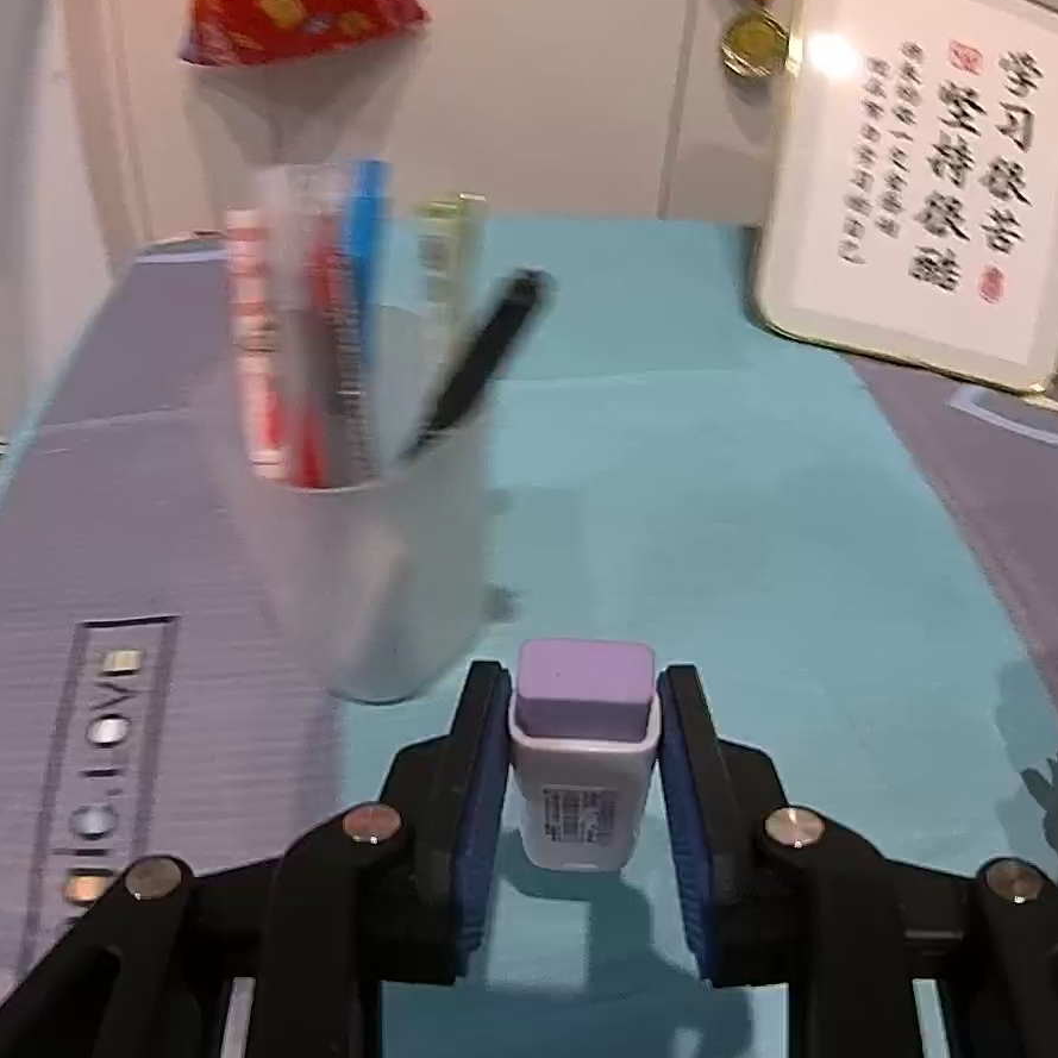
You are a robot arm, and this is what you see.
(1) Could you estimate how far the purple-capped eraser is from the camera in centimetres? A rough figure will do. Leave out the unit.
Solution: 11
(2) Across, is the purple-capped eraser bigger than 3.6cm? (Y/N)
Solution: N
